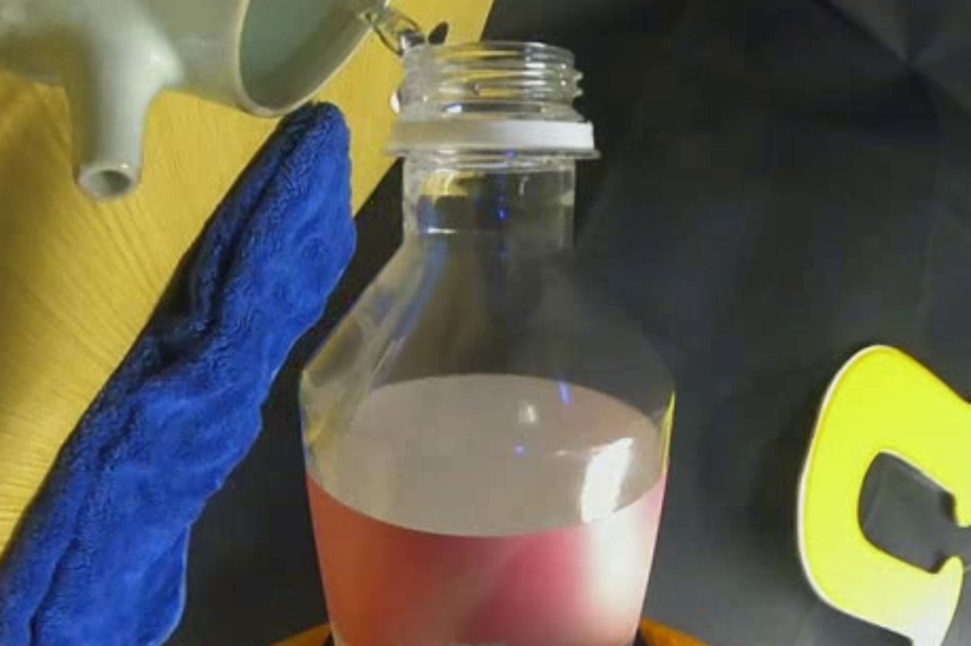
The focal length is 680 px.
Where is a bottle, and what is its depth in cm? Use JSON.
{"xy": [486, 380], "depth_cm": 8.8}
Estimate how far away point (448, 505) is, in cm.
8.5
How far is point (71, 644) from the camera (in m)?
0.232
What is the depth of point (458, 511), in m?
0.085
